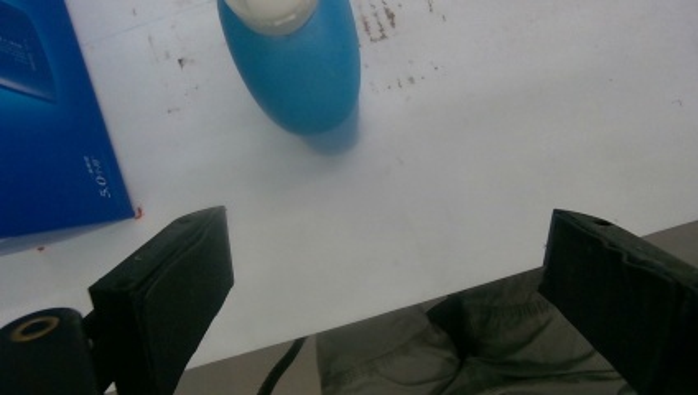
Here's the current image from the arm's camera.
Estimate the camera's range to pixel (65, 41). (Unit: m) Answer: 0.287 metres
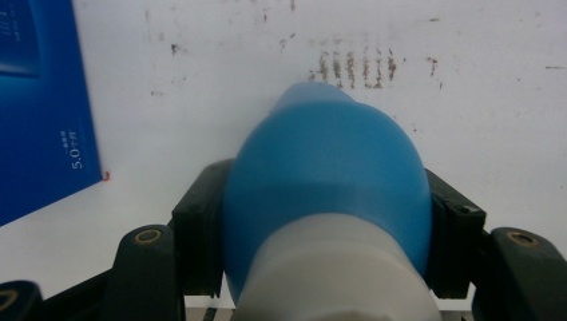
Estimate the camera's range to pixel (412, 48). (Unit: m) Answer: 0.235 metres
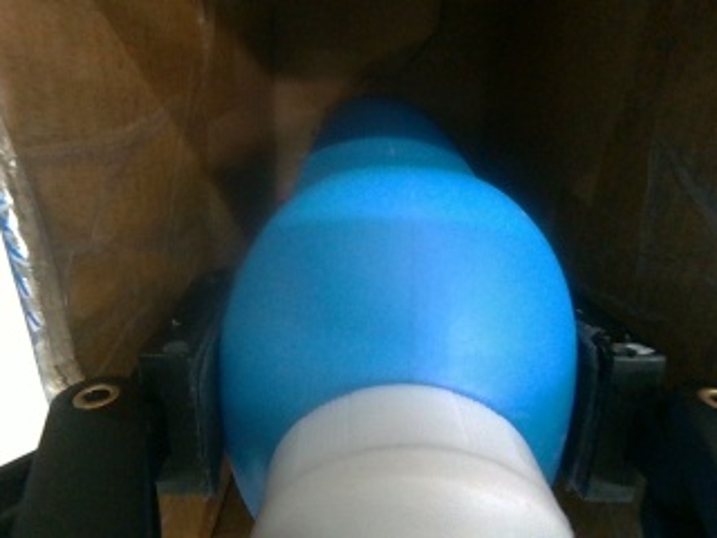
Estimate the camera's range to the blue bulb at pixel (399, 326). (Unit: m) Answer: 0.067 metres
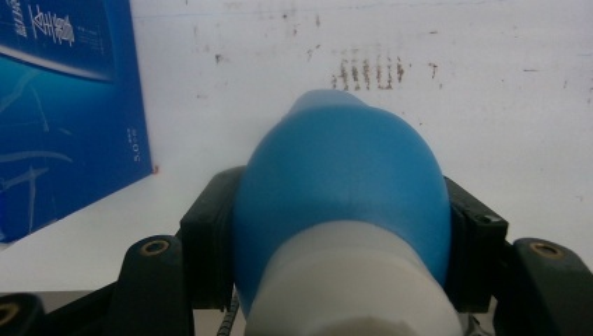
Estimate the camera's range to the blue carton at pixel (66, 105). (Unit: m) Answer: 0.204 metres
